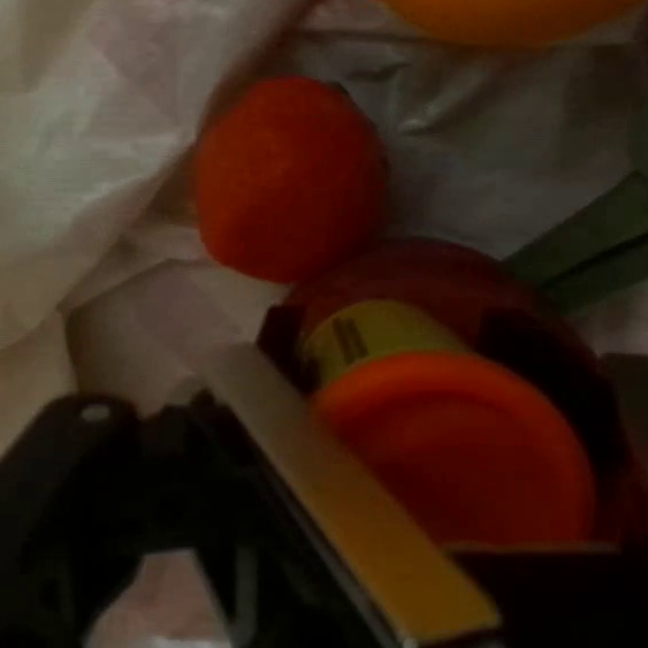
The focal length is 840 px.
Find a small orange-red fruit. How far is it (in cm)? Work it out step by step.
Position in the image: (289, 177)
Opposite edges: (190, 180), (387, 180)
Apparent size = 387 - 190 = 197 px
Actual size ≈ 4.6 cm
Depth = focal length * actual size / apparent size = 840 * 4.6 / 197 = 19.6 cm
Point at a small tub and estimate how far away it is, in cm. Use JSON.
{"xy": [456, 447], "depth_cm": 10.8}
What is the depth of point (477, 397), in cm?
10.8
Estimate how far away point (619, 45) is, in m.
0.186
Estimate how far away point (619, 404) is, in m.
0.134
